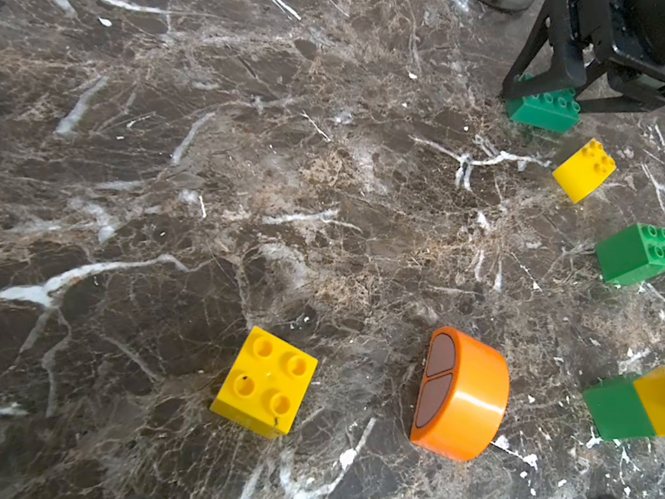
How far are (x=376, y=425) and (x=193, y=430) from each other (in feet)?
0.30

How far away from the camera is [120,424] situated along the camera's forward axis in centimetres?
18.7

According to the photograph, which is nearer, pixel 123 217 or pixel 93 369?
pixel 93 369

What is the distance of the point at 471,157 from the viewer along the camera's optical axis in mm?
326

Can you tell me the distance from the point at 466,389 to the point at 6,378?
200mm

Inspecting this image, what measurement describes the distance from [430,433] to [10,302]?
19.8 centimetres

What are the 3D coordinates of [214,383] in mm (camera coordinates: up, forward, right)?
(-60, 205, -55)

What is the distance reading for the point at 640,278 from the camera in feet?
1.04

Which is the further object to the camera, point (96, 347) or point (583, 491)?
point (583, 491)

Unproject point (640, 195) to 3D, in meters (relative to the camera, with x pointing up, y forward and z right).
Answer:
(0.048, 0.388, 0.294)

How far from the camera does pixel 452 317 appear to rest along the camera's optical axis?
26.4 centimetres

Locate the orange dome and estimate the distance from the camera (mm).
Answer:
[463, 401], 202 mm

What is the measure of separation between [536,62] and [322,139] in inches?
9.47

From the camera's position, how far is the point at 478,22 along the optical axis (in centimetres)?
39.9

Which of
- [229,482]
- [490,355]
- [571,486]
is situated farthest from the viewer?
[571,486]

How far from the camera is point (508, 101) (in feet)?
1.19

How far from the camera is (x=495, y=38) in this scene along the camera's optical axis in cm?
39.8

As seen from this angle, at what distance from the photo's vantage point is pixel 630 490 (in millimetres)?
258
